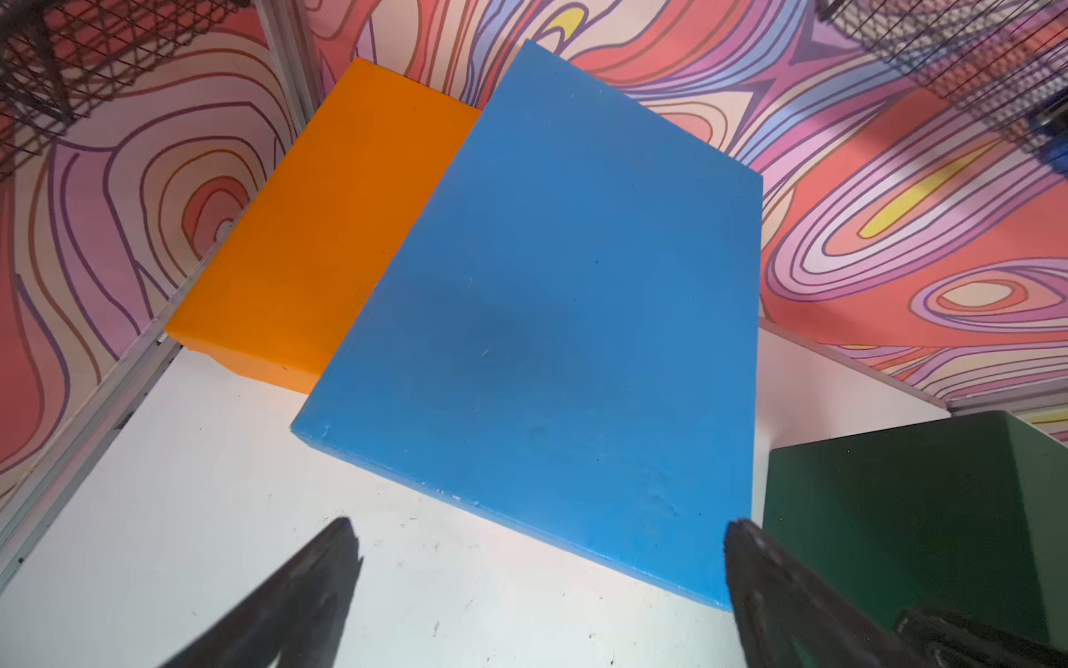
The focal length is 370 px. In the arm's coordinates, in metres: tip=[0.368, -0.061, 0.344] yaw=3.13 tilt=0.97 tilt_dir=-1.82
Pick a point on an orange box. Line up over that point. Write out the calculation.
Orange box: at (324, 231)
Spot straight below the gripper: (431, 530)
Gap right in the image ≈ -0.130 m
Gap up in the image ≈ 0.227 m
Image right, in the arm's axes = (cos(yaw), sin(yaw)) = (cos(3.13), sin(3.13)) = (-1.000, 0.012)
Image up, in the arm's axes = (-sin(yaw), cos(yaw)) = (-0.012, -1.000)
Move = gap right * image right + gap up * image up = -0.130 * (-1.000, 0.012) + 0.227 * (-0.012, -1.000) = (0.127, -0.229) m
Goal = tip + move = (0.368, -0.061) + (0.127, -0.229) = (0.495, -0.290) m
Length of the move = sqrt(0.127^2 + (-0.229)^2) = 0.262 m
Lined up before the move (within 0.02 m)? 0.262 >= 0.02, so no
